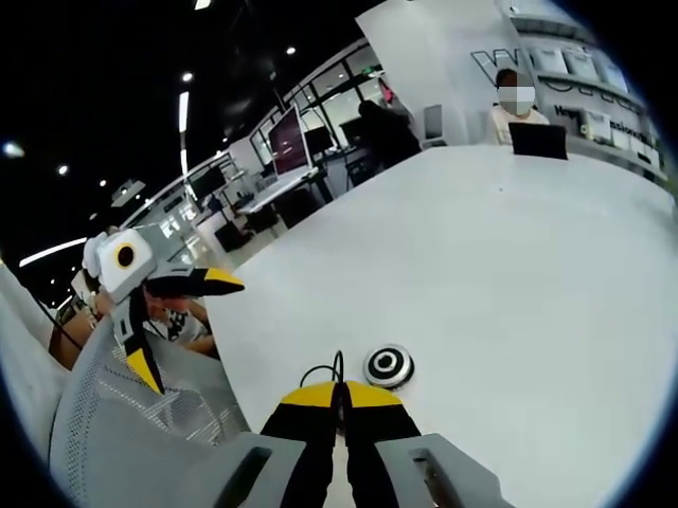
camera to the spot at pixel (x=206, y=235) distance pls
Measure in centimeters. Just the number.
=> 310
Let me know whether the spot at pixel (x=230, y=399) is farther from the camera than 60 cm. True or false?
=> False
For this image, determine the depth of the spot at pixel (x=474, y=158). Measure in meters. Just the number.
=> 0.62
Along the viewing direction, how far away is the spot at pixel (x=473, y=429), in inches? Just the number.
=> 4
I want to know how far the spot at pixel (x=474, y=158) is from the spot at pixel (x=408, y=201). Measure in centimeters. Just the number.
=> 42
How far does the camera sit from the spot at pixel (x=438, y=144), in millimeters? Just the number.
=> 1683
